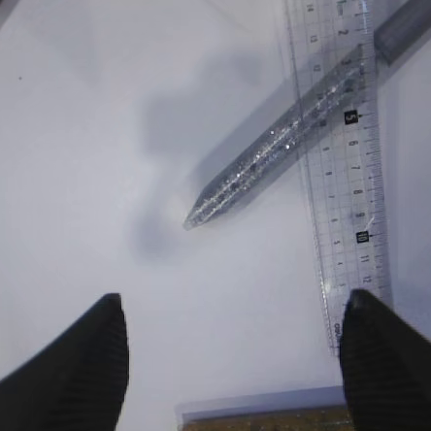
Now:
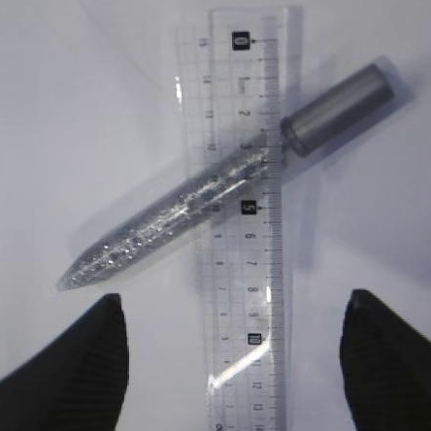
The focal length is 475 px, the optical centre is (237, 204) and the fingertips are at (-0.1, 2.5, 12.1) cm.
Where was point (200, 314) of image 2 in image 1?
[313, 225]
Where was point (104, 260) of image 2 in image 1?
[225, 192]
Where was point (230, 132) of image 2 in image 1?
[332, 51]
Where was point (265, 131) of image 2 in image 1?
[361, 45]
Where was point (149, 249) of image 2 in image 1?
[265, 174]
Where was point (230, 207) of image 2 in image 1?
[335, 120]
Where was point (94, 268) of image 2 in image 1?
[217, 201]
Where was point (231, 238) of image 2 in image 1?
[337, 148]
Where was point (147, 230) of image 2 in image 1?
[263, 155]
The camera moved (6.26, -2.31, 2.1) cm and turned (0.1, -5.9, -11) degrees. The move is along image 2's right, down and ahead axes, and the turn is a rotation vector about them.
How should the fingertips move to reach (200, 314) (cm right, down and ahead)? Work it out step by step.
Same point in image 1: (313, 225)
Lens distortion: small
With the camera's turn undone = (313, 225) rotated by (-0.1, 5.9, 11) degrees = (358, 245)
Disparity in x = 358 - 200 = 158 px
Pixels from centre = 358 - 237 = 121 px
Depth = (focal length * move right - pixels from centre * move ahead) / disparity = (475 * 6.26 - 121 * 2.1) / 158 = (2973.5 - 254.1) / 158 = 2719.4 / 158 = 17.2 cm
Right of the camera = (x - centre x) * depth / focal length = (200 - 237) * 17.2 / 475 = -1.3 cm
Down from the camera = (y - centre y) * depth / focal length = (314 - 204) * 17.2 / 475 = 4.0 cm
From the fingertips = (right, down, depth) - fingertips = (-1.3, 4.0, 17.2) - (-0.1, 2.5, 12.1) = (-1.2, 1.5, 5.1) cm
Would closing now pinch that exact spot? no
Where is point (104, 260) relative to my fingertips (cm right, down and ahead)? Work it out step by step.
Same point in image 1: (225, 192)
Lens distortion: small
With the camera's turn undone = (225, 192) rotated by (-0.1, 5.9, 11) degrees = (276, 195)
Disparity in x = 276 - 104 = 172 px
Pixels from centre = 276 - 237 = 39 px
Depth = (focal length * move right - pixels from centre * move ahead) / disparity = (475 * 6.26 - 39 * 2.1) / 172 = (2973.5 - 81.9) / 172 = 2891.6 / 172 = 16.8 cm
Right of the camera = (x - centre x) * depth / focal length = (104 - 237) * 16.8 / 475 = -4.7 cm
Down from the camera = (y - centre y) * depth / focal length = (260 - 204) * 16.8 / 475 = 2.0 cm
From the fingertips = (right, down, depth) - fingertips = (-4.7, 2.0, 16.8) - (-0.1, 2.5, 12.1) = (-4.6, -0.5, 4.7) cm
Would closing now pinch that exact spot? no
